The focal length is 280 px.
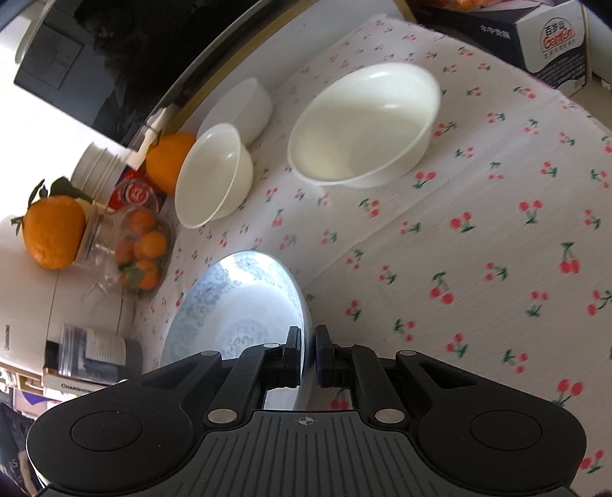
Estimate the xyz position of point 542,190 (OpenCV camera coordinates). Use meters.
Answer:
(0.129, -0.040, 0.113)

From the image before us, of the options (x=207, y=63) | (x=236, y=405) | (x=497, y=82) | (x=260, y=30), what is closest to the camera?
(x=236, y=405)

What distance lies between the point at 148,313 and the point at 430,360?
36.1cm

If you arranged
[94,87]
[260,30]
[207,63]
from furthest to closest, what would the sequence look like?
[207,63]
[260,30]
[94,87]

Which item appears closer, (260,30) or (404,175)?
(404,175)

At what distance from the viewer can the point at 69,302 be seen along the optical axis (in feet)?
0.938

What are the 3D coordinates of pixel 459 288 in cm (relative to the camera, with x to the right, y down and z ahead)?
(7.8, 1.3, 13.2)

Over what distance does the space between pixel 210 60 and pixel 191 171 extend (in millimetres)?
203

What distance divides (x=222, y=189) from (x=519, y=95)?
0.956ft

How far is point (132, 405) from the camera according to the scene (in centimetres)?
5.3

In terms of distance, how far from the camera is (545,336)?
0.312 ft

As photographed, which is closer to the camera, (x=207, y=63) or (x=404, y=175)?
(x=404, y=175)

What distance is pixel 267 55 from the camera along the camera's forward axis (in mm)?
316

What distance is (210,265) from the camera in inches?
11.07

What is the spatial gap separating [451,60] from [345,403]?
27.4 cm

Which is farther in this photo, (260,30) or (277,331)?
(260,30)

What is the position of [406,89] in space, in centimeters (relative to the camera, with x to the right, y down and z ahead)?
(6.8, -12.0, 16.1)

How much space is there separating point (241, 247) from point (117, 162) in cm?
27.0

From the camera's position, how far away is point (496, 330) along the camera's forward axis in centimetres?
11.3

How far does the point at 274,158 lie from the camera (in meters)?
0.275

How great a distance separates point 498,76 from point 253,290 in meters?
0.243

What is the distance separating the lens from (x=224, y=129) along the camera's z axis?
256 millimetres

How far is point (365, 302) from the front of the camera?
0.536 ft
